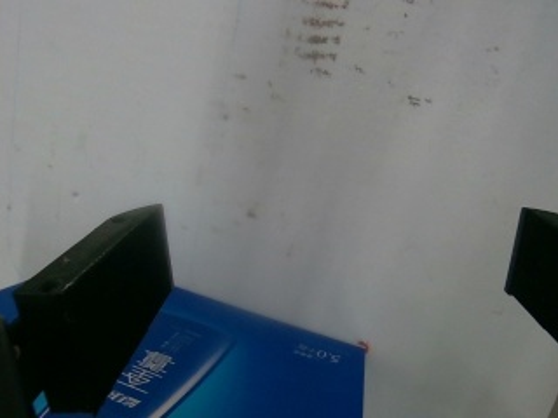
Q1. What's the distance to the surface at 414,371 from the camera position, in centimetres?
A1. 28.6 cm

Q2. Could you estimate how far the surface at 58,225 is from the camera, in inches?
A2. 13.3 in

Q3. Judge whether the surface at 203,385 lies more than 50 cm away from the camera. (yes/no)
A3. no

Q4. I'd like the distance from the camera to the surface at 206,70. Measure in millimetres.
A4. 285 mm

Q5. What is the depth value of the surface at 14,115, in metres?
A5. 0.330 m

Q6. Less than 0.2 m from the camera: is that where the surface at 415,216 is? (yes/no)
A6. no

